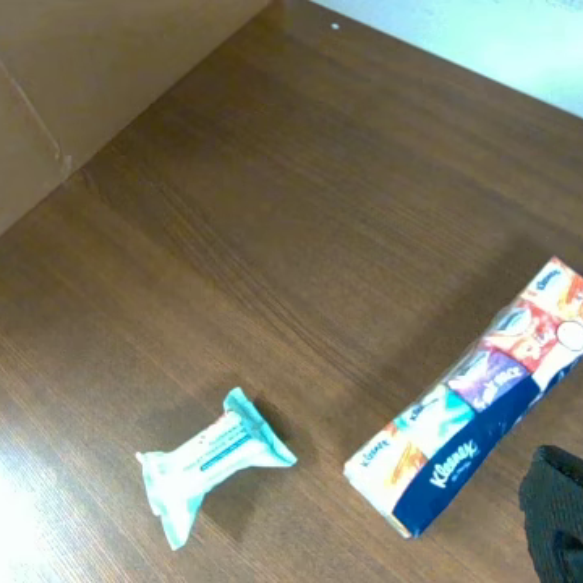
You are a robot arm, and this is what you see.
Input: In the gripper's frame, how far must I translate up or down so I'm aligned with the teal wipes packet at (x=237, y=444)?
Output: down: 23.3 cm
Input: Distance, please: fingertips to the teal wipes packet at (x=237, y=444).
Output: roughly 35.5 cm
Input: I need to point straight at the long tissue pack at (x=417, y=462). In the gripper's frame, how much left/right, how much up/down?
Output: right: 11.4 cm and down: 22.2 cm
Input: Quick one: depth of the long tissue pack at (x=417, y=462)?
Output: roughly 40.3 cm
